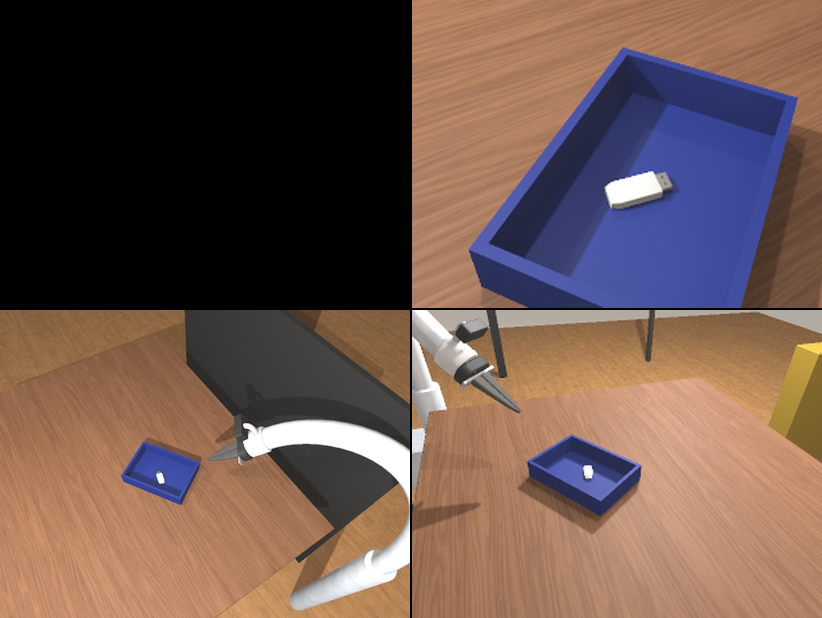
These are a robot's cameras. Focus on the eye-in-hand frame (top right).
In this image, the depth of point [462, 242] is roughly 33.6 cm.
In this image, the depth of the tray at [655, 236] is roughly 33.6 cm.
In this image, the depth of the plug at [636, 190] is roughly 35.2 cm.
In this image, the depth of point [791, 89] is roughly 44.4 cm.
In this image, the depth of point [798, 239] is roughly 33.9 cm.
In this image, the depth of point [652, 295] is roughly 30.9 cm.
